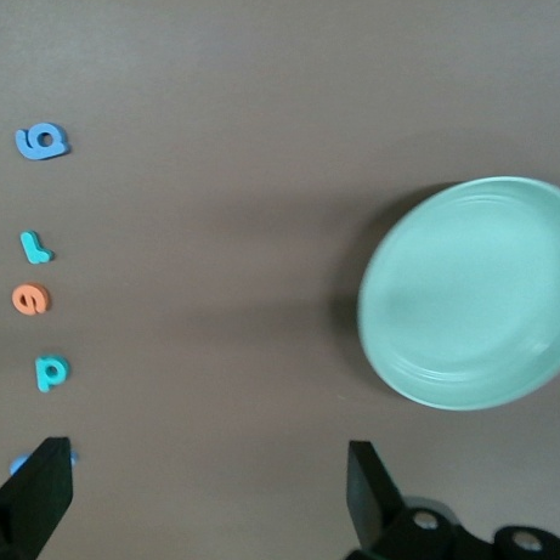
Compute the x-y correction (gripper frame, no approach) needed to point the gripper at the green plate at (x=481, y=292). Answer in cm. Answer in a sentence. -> To center the green plate at (x=481, y=292) on the tool axis, the gripper moves 21.1 cm right and 2.3 cm up.
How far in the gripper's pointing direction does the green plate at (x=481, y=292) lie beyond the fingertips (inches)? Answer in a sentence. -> The axial distance from the jaws to the green plate at (x=481, y=292) is 9.0 in.
